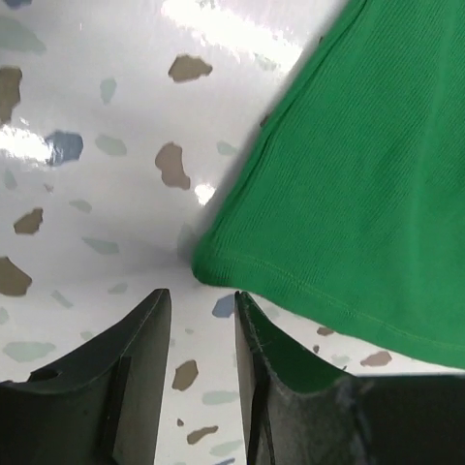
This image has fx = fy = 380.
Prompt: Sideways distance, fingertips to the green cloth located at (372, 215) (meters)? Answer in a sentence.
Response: Compared with the fingertips, the green cloth located at (372, 215) sits off to the side by 0.078m to the right.

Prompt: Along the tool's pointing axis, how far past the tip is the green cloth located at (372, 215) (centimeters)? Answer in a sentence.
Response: In the gripper's forward direction, the gap from the tips to the green cloth located at (372, 215) measures 4.2cm.

